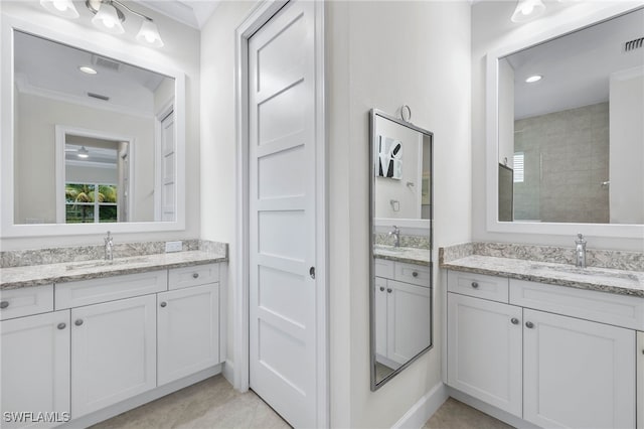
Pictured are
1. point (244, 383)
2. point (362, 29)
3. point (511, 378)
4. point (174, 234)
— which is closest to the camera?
point (362, 29)

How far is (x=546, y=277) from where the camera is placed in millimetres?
1490

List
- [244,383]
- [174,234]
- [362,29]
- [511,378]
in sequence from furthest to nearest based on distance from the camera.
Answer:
[174,234] > [244,383] > [511,378] > [362,29]

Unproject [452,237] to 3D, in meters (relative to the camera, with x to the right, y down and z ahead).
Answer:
(0.91, 0.16, 2.00)

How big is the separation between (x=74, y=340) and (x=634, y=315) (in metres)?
2.76

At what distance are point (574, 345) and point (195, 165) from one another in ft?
9.20

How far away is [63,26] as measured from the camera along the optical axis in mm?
1917

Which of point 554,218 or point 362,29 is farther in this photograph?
point 554,218

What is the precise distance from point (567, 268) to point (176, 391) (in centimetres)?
264

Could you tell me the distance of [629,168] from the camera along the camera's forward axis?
1.67 meters

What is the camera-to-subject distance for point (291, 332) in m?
1.63

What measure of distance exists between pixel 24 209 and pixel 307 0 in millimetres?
2094

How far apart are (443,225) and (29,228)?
2.63m

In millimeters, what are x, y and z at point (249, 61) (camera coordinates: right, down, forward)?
(-512, -1070, 2014)

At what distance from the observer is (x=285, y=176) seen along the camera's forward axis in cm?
169

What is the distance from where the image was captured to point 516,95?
2045mm

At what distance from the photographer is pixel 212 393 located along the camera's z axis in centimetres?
198

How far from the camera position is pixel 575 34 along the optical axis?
1823 mm

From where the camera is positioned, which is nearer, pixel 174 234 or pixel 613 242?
pixel 613 242

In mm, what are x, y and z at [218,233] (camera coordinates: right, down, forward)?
(-810, 146, 2254)

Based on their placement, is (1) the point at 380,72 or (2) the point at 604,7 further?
(2) the point at 604,7

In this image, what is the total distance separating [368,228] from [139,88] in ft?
7.00

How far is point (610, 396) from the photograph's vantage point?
52.9 inches
